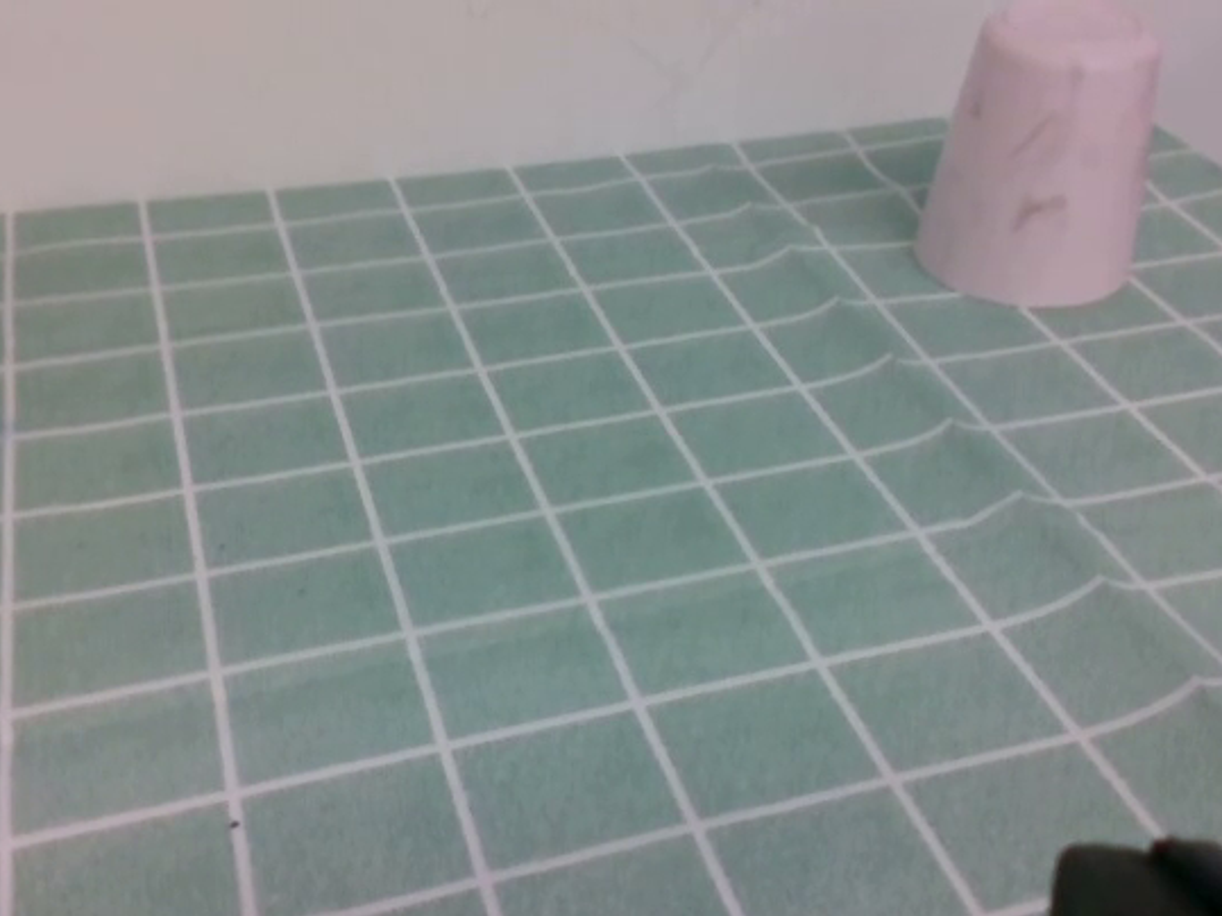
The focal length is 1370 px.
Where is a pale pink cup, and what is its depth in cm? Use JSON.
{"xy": [1041, 162], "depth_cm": 43.2}
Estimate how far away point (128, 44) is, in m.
0.451
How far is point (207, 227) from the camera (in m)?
0.470
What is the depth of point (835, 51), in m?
0.529
